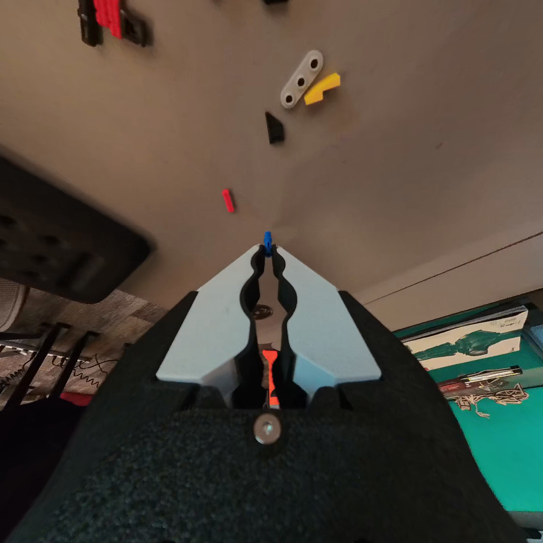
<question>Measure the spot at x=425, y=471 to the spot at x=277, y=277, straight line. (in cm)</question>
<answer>About 9.5 centimetres.</answer>
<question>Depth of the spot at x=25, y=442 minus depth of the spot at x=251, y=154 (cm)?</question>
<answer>About 5.0 centimetres.</answer>
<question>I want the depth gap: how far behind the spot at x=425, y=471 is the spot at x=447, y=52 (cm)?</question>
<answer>About 5.9 centimetres.</answer>
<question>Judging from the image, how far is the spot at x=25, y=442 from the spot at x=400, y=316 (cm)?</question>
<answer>About 38.7 centimetres.</answer>
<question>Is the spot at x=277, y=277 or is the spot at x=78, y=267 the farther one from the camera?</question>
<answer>The spot at x=78, y=267.</answer>
